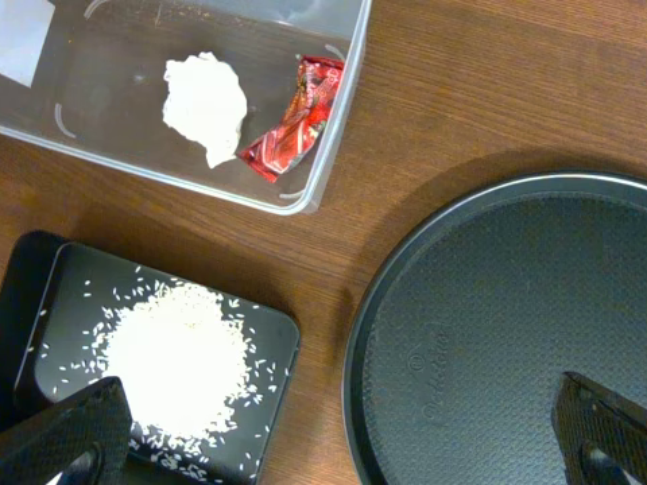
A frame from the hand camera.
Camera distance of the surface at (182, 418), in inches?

15.9 inches

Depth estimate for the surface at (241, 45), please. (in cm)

42.1 centimetres

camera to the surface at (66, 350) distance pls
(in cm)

42.8 centimetres

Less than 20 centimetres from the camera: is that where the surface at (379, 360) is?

no

